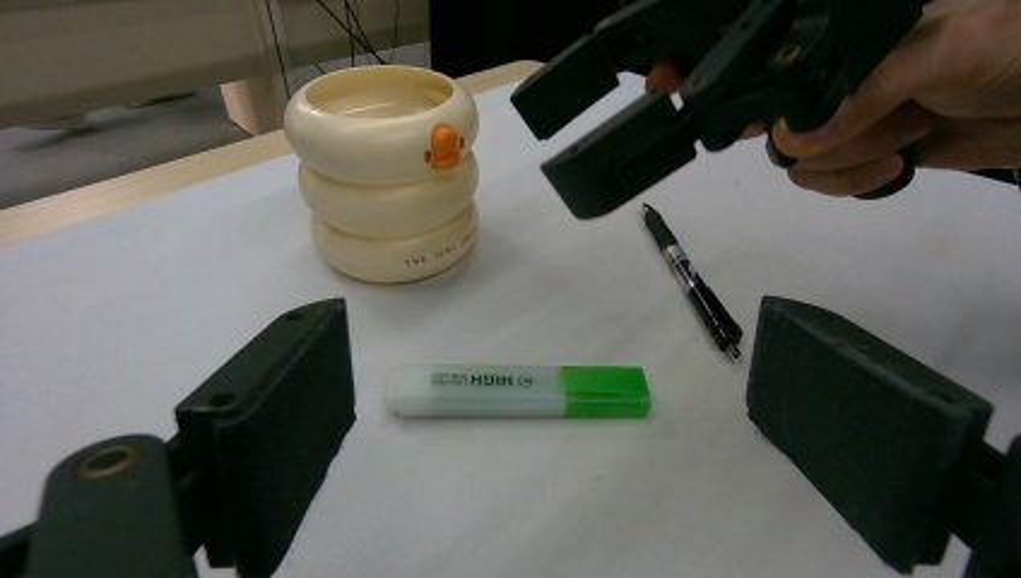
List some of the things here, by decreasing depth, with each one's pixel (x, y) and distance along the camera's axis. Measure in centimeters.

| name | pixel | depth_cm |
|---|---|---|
| black pen | [723, 328] | 27.7 |
| cream cup | [412, 208] | 27.3 |
| cream cup | [369, 124] | 24.8 |
| green highlighter | [523, 391] | 23.5 |

